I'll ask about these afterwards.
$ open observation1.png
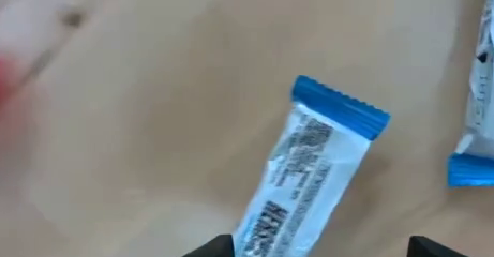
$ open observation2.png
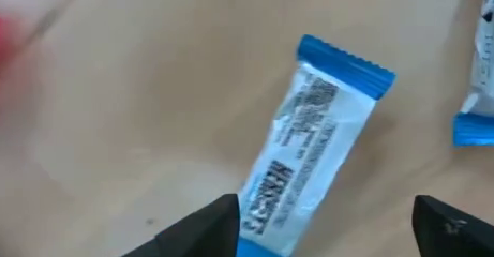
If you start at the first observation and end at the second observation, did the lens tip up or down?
down

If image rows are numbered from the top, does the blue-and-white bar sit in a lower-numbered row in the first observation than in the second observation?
no

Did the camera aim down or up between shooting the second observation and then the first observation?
up

